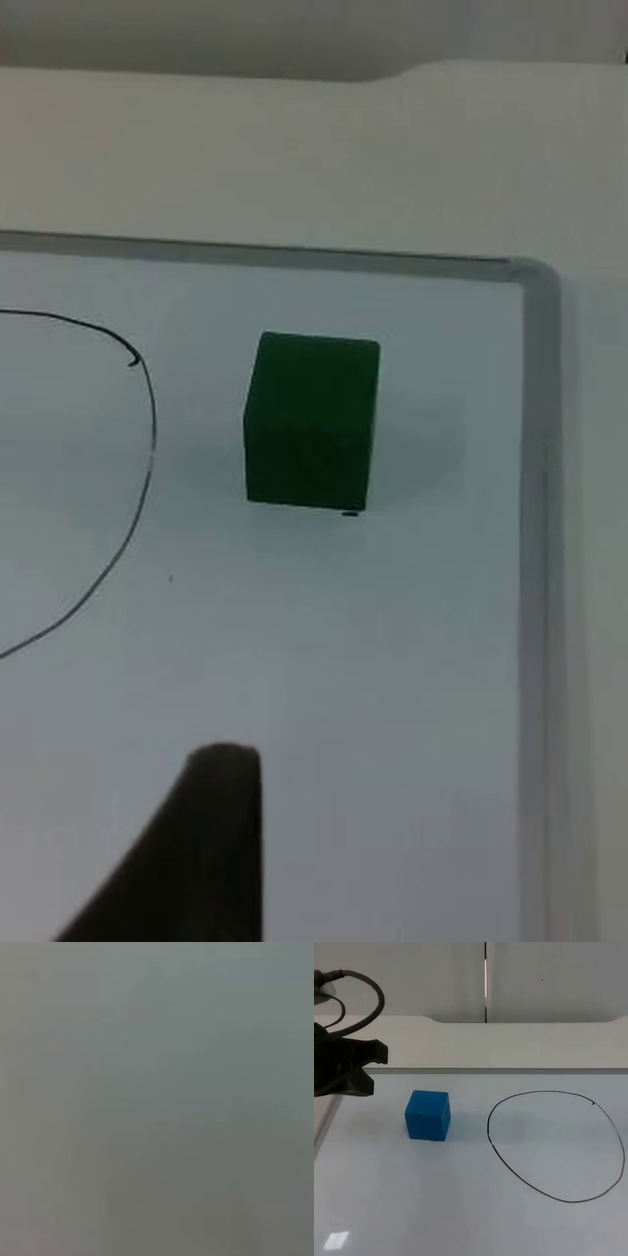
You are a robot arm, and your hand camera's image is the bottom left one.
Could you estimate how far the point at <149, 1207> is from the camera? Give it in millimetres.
191 mm

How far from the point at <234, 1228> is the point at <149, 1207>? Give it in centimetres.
1.9 cm

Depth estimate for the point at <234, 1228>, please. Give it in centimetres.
19.3 cm

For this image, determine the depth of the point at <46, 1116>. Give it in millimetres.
191 mm

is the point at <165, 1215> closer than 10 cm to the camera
no

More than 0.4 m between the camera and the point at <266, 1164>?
no

